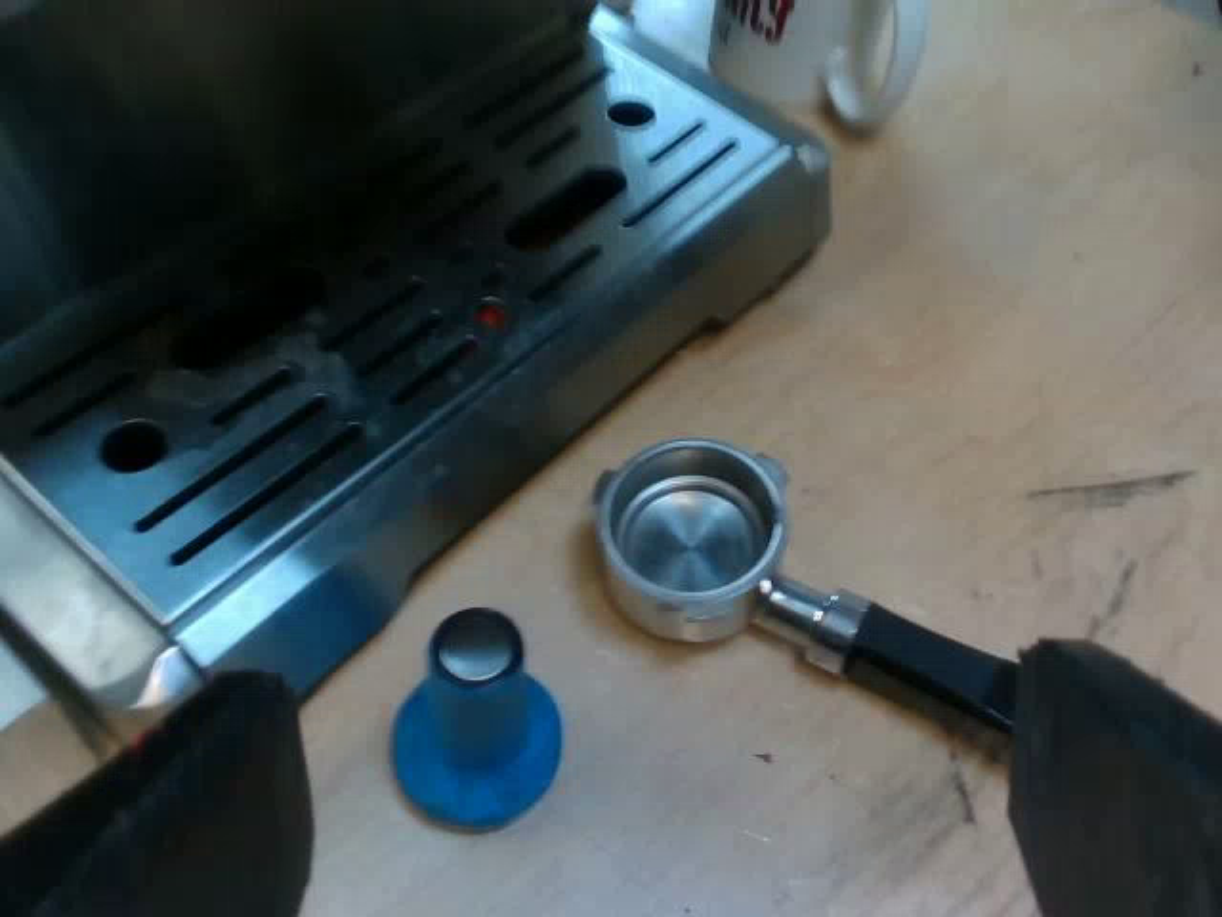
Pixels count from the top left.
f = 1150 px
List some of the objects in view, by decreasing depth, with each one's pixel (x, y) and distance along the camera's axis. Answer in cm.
- white mug: [795, 52]; 52.1 cm
- silver espresso machine: [293, 297]; 38.0 cm
- blue coffee tamper: [476, 744]; 31.7 cm

